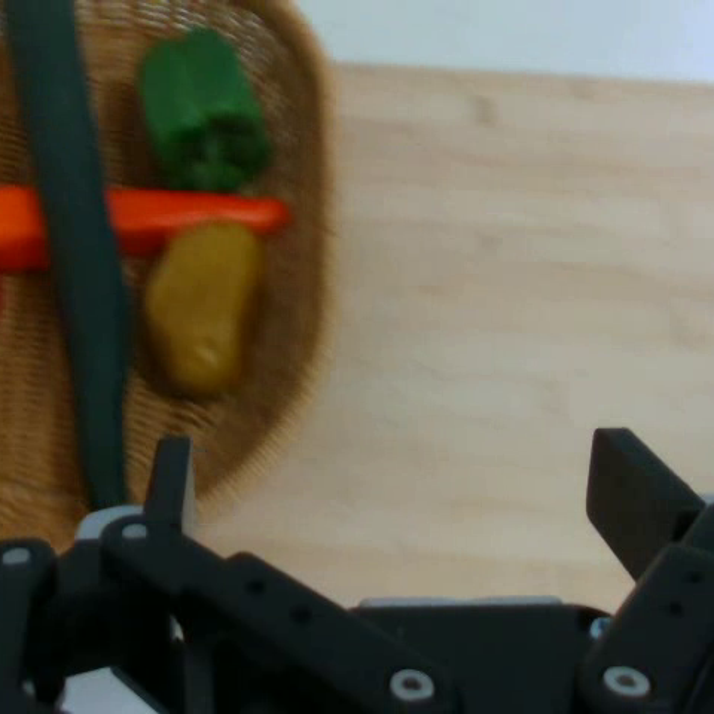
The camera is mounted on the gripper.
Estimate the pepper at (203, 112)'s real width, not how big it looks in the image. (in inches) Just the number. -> 2.4
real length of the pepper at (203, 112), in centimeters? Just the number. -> 9.0
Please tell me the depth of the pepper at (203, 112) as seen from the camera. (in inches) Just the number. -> 18.7
